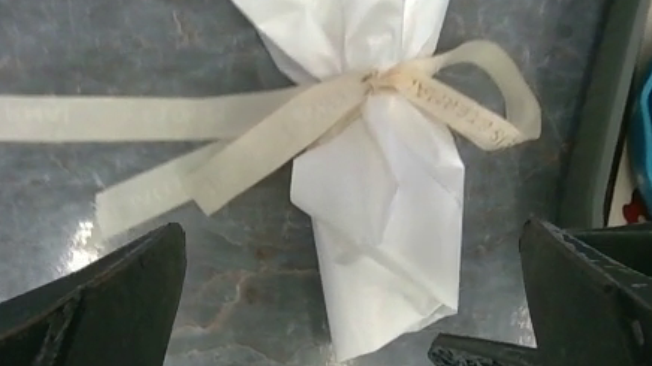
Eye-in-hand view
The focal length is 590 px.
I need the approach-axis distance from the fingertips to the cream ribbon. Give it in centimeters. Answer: Approximately 13.1 centimetres.
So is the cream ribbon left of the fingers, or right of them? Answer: Left.
